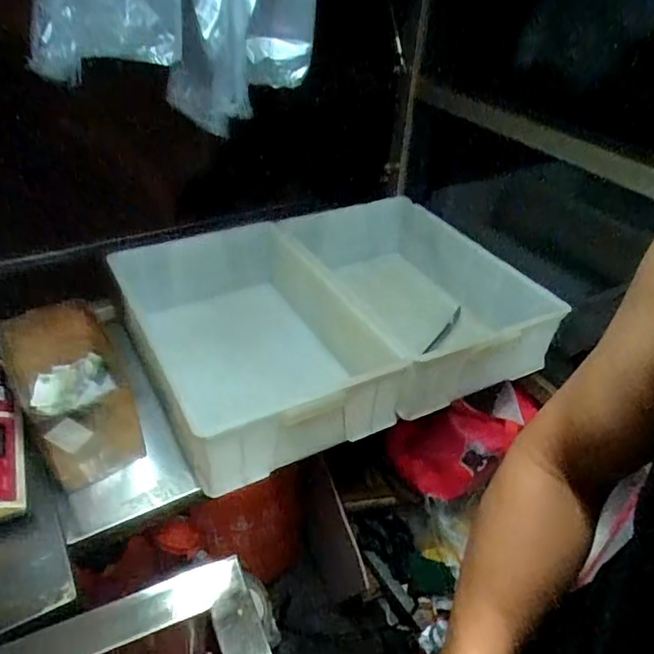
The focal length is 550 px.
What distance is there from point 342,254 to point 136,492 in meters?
0.604

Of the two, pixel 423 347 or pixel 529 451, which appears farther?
pixel 423 347

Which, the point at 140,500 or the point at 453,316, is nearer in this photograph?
the point at 140,500

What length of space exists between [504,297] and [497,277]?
0.052 m

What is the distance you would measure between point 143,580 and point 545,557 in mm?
691

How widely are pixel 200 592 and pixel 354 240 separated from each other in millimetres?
722

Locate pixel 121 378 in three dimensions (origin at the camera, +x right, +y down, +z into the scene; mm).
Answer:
(-344, 86, 919)

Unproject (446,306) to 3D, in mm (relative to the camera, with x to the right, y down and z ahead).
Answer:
(232, -40, 1060)

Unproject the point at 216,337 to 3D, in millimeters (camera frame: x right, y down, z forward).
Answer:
(-202, 20, 1007)

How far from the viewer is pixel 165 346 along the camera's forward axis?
100.2 cm

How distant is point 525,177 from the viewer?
1070 mm

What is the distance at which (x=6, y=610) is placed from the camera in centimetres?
66.2

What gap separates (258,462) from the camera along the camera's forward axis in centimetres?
79.5

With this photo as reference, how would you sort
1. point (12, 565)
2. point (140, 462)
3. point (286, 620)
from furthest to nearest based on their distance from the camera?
point (286, 620), point (140, 462), point (12, 565)

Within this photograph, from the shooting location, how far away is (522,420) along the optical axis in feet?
3.468

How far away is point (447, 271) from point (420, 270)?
0.054 meters

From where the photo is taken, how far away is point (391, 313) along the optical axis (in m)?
1.061

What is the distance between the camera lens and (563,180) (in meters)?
1.017

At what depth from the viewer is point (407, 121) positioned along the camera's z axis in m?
1.106

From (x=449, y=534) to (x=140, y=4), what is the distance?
1.067m

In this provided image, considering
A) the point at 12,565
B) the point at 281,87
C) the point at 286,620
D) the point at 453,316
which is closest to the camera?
the point at 12,565

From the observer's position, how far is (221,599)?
25.15 inches

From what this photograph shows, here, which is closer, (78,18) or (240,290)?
(78,18)
